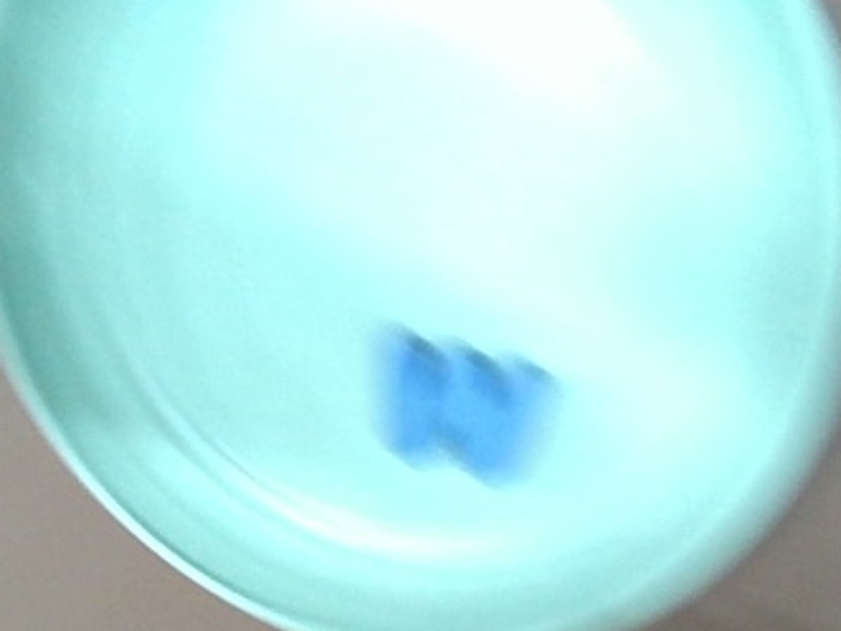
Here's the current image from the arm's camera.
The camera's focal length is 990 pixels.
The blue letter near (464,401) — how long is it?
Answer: 40 mm
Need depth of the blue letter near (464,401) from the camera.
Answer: 236 mm
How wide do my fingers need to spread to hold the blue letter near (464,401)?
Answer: 29 mm
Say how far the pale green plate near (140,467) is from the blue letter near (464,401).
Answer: 91 mm
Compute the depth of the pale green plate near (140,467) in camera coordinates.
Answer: 258 mm
